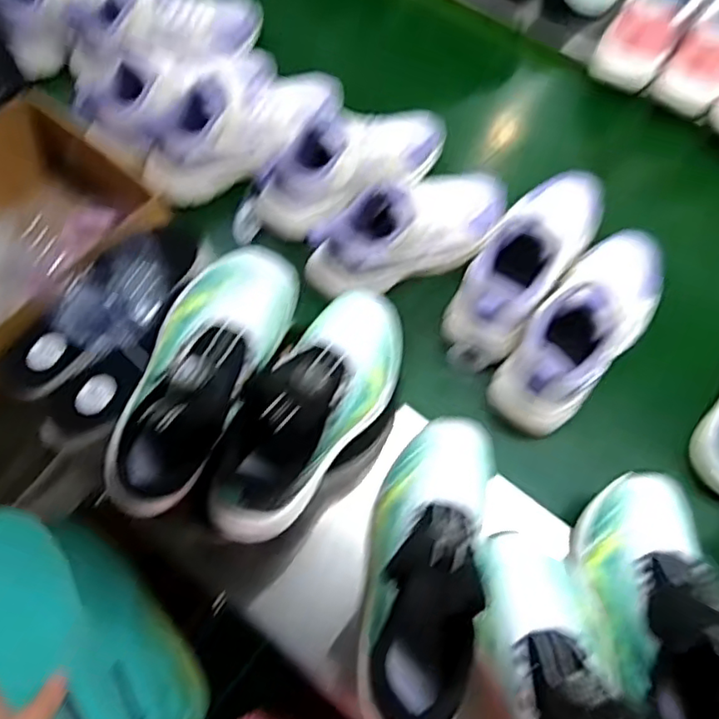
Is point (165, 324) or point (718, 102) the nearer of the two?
point (165, 324)

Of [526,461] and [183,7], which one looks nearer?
[526,461]

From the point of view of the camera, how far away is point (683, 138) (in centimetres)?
80.2

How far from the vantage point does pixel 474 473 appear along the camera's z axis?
0.516 meters

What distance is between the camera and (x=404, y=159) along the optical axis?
70.9 cm

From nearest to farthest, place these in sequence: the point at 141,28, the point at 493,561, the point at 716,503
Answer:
1. the point at 493,561
2. the point at 716,503
3. the point at 141,28

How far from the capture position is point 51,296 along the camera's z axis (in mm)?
529

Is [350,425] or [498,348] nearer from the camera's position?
[350,425]

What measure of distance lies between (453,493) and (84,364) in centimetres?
33.3

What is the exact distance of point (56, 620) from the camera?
519mm

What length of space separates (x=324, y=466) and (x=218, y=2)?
66.9 centimetres

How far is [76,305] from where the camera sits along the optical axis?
52.8cm

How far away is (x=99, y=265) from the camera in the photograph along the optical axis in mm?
553

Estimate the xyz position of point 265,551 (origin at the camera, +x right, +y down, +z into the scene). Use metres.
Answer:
(-0.099, 0.201, 0.629)

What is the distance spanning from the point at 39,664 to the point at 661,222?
2.947ft

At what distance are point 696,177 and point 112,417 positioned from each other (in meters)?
0.793

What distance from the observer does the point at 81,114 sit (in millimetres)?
674

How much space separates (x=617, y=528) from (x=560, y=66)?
2.242 feet

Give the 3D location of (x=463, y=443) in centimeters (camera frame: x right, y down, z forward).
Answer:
(9.0, 7.3, 52.3)

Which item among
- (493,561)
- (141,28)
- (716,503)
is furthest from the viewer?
(141,28)

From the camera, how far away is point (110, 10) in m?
0.728

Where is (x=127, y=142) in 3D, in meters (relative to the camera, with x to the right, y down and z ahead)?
(-0.272, -0.254, 0.700)
